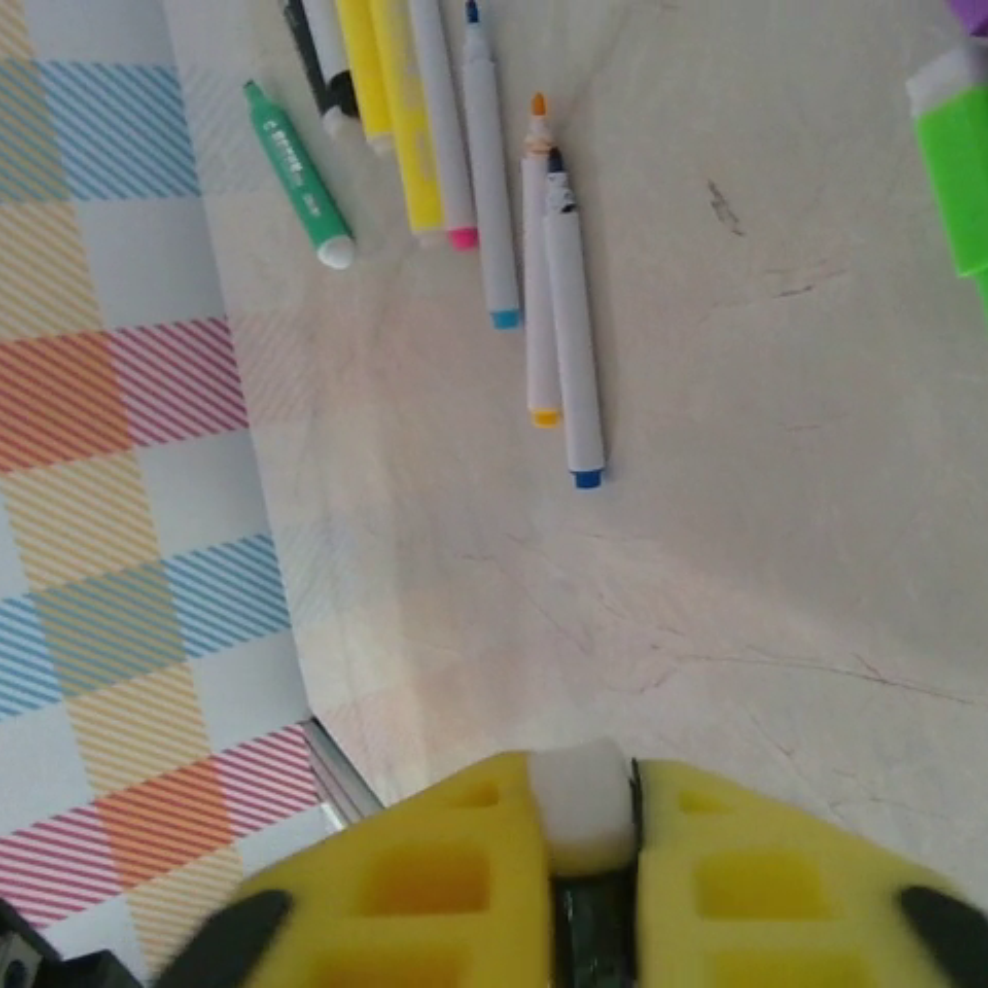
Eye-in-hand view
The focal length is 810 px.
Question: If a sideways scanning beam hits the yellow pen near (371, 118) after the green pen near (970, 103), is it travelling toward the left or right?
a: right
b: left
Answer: b

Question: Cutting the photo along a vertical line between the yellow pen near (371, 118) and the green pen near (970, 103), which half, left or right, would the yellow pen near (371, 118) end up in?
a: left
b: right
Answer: a

